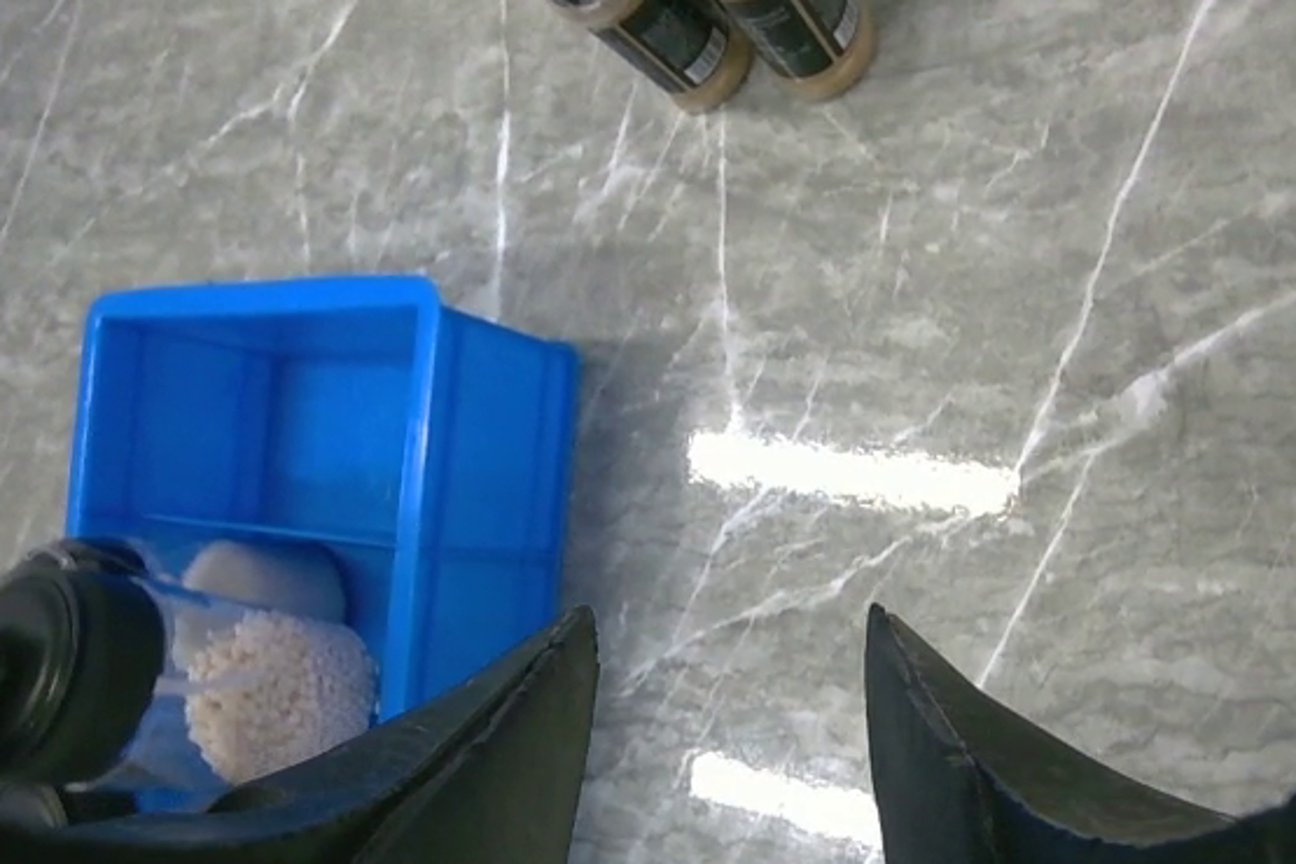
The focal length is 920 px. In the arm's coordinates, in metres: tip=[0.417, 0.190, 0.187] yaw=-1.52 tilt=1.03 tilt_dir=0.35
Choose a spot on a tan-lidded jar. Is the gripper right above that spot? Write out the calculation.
Tan-lidded jar: pixel (811, 26)
Where the gripper would land: (979, 613)
Gap right in the image ~ -0.040 m
Gap up in the image ~ 0.189 m
Image right, in the arm's axes = (cos(yaw), sin(yaw)) = (cos(-1.52), sin(-1.52)) = (0.051, -0.999)
Image up, in the arm's axes = (-sin(yaw), cos(yaw)) = (0.999, 0.051)
Move = gap right * image right + gap up * image up = -0.040 * (0.051, -0.999) + 0.189 * (0.999, 0.051) = (0.187, 0.050) m
Target = tip + move = (0.417, 0.190) + (0.187, 0.050) = (0.604, 0.240) m
Distance to move = sqrt(0.187**2 + 0.050**2) = 0.194 m
Lined up (within 0.02 m)? 0.194 >= 0.02, so no
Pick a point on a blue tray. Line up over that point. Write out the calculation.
Blue tray: pixel (353, 416)
Where the gripper would land: (979, 613)
Gap right in the image ~ -0.284 m
Gap up in the image ~ 0.088 m
Image right, in the arm's axes = (cos(yaw), sin(yaw)) = (cos(-1.52), sin(-1.52)) = (0.051, -0.999)
Image up, in the arm's axes = (-sin(yaw), cos(yaw)) = (0.999, 0.051)
Move = gap right * image right + gap up * image up = -0.284 * (0.051, -0.999) + 0.088 * (0.999, 0.051) = (0.073, 0.288) m
Target = tip + move = (0.417, 0.190) + (0.073, 0.288) = (0.490, 0.478) m
Distance to move = sqrt(0.073**2 + 0.288**2) = 0.297 m
Lined up before moving (within 0.02 m)? 0.297 >= 0.02, so no
